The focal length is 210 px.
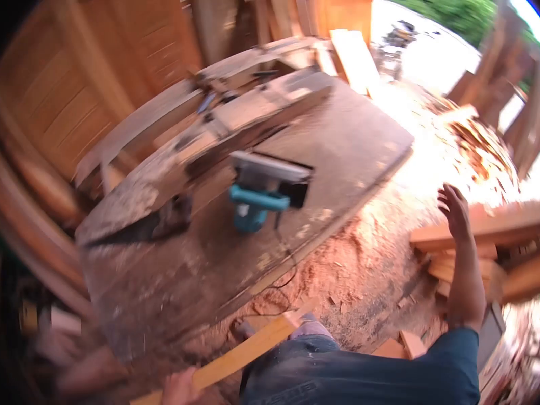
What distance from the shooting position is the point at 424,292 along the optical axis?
3.826 feet

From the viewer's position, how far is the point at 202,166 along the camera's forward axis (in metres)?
0.716

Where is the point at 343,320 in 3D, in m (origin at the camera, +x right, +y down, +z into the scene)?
(0.497, 0.814, 1.191)

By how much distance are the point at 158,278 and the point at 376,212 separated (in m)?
1.455

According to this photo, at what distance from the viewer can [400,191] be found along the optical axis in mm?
1538

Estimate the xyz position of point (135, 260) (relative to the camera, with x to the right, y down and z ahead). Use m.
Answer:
(-0.487, 0.205, 0.609)

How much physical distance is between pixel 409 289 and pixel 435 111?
2.361m

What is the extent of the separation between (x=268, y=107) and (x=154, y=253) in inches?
28.51

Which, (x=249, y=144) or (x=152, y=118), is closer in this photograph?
(x=249, y=144)

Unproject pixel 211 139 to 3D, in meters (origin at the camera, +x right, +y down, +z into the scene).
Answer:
(-0.235, -0.248, 0.778)

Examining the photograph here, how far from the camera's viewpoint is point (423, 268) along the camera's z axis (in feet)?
4.120

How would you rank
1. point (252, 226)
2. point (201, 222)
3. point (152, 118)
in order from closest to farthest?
point (252, 226), point (201, 222), point (152, 118)

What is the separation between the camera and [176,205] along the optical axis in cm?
64.6

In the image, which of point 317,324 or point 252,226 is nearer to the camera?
point 252,226

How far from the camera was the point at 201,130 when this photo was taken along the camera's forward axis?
2.652 ft

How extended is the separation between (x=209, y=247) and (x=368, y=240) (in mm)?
1170

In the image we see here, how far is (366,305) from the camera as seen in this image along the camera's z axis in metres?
1.202

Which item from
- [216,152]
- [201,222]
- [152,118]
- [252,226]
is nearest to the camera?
[252,226]

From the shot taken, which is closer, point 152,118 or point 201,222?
point 201,222

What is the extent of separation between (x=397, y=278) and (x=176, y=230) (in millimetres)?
1487

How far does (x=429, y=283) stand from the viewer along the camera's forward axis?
1.188 meters

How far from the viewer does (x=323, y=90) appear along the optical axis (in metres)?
0.819

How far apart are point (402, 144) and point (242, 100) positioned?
2.387 ft
